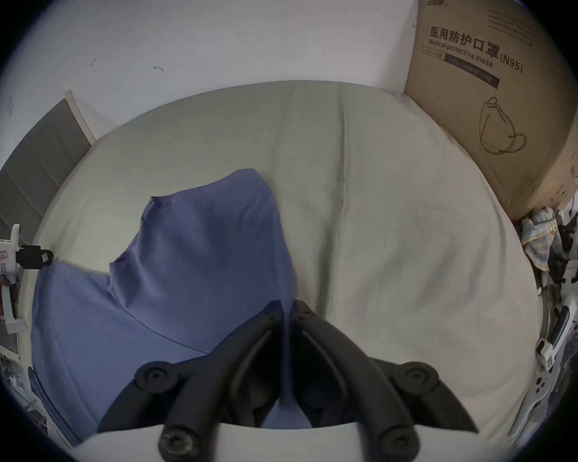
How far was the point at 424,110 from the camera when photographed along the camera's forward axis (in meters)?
0.380

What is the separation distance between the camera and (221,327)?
0.416 ft

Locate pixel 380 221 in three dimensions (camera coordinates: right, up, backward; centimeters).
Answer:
(9.4, 0.9, -17.2)

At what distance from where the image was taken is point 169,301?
0.447 feet

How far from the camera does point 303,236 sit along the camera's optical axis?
166 millimetres

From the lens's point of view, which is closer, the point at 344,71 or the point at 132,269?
the point at 132,269

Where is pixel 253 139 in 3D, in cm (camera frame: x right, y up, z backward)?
(-5.5, 14.2, -25.7)

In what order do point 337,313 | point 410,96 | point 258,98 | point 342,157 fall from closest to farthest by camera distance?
point 337,313
point 342,157
point 258,98
point 410,96

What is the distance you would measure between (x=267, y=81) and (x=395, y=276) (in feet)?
2.196

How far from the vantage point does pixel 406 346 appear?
11.0 cm

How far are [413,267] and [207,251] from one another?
7.70 inches

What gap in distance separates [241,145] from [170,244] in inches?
6.90

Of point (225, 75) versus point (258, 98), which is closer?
point (258, 98)

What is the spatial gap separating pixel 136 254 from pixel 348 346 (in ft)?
0.714

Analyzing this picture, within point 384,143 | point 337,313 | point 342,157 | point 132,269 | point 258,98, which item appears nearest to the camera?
point 337,313

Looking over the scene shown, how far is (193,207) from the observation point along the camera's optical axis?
0.182 metres

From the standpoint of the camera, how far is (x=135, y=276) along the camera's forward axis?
0.147 meters

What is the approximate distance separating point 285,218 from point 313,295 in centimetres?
7.8

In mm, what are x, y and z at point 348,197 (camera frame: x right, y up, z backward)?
(64, 37, -189)

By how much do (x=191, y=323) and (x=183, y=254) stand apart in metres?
0.067

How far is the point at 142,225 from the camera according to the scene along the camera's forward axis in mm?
177

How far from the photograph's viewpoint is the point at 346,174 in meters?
0.207

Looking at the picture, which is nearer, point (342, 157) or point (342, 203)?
point (342, 203)
